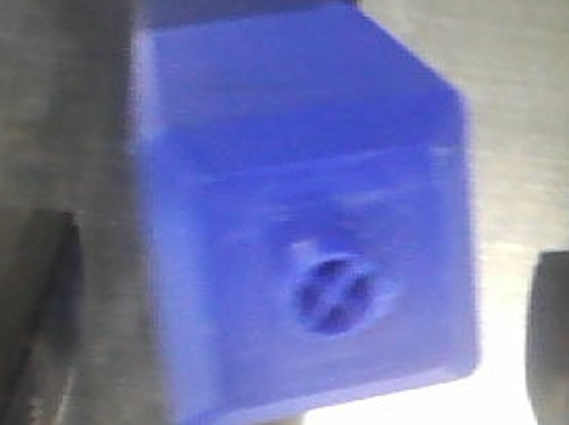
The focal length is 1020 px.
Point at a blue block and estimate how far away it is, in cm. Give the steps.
Pixel: (303, 157)
Edge pixels: (147, 234), (466, 191)
Size in pixels = √((466 - 147)² + (234 - 191)²) = 322 px
Real size ≈ 4.2 cm
Distance from the camera = focal length · real size / size in pixels = 1020 · 4.2 / 322 = 13.3 cm
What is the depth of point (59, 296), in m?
0.103
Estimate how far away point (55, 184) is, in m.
0.197
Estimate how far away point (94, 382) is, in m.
0.210
